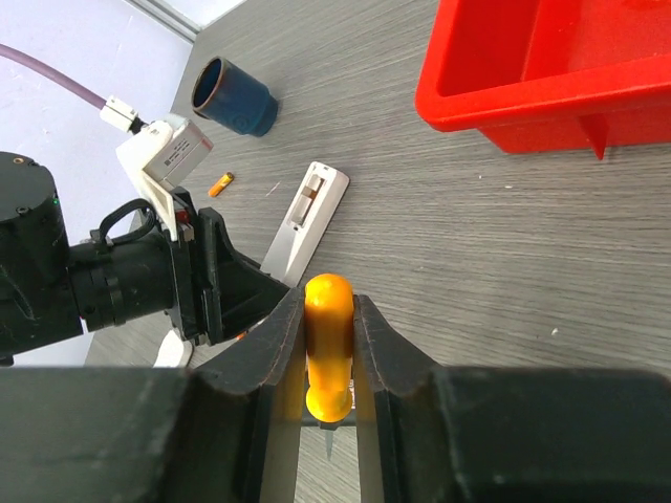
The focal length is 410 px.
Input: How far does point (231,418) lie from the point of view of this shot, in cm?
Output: 4.7 cm
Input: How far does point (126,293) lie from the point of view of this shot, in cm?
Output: 25.9 cm
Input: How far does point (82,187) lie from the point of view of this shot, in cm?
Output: 72.7 cm
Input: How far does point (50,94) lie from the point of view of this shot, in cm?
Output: 68.3 cm
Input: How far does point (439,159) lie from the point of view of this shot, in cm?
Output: 29.3 cm
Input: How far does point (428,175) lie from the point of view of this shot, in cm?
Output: 29.6 cm
